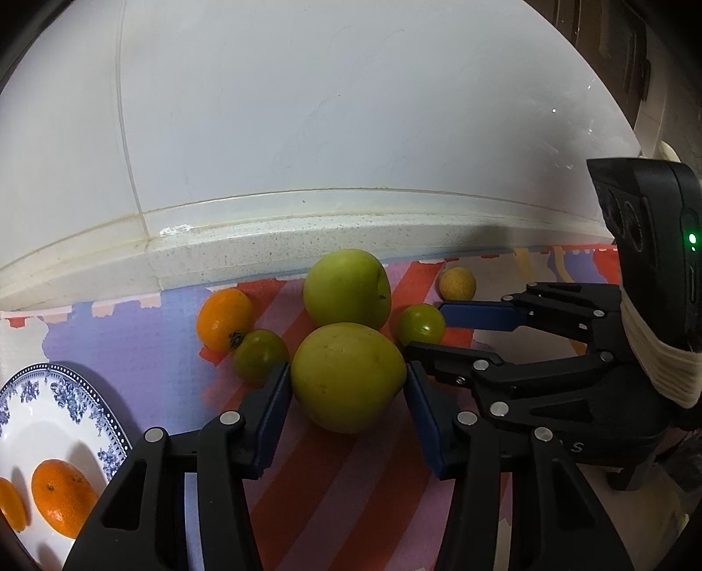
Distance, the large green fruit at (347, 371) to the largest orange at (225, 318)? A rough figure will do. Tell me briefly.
~72 mm
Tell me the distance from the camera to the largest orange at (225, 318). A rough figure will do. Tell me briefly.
Depth: 128 mm.
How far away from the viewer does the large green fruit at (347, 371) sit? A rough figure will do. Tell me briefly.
Roughly 95 mm from the viewpoint.
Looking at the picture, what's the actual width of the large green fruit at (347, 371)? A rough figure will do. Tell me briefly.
Close to 42 mm.
